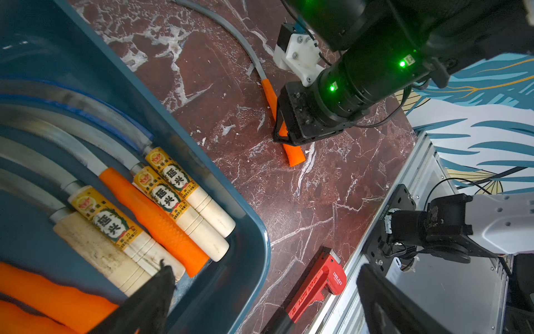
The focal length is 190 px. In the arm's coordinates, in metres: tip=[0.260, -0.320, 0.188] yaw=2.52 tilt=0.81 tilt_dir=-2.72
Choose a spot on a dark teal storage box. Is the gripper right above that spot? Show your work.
Dark teal storage box: at (52, 48)
Going straight down, the gripper lands at: (210, 237)
Offset right in the picture ≈ -0.167 m
Offset up in the picture ≈ 0.184 m
Picture right, in the arm's axes = (cos(yaw), sin(yaw)) = (cos(2.52), sin(2.52)) = (-0.813, 0.582)
Picture up, in the arm's axes = (-sin(yaw), cos(yaw)) = (-0.582, -0.813)
Move = offset right × picture right + offset up × picture up = -0.167 × (-0.813, 0.582) + 0.184 × (-0.582, -0.813) = (0.029, -0.247) m
Goal = tip + move = (0.260, -0.320) + (0.029, -0.247) = (0.289, -0.567) m
Distance to move = √(0.029² + (-0.247)²) = 0.249 m
Lined up (within 0.02 m)? 0.249 ≥ 0.02, so no
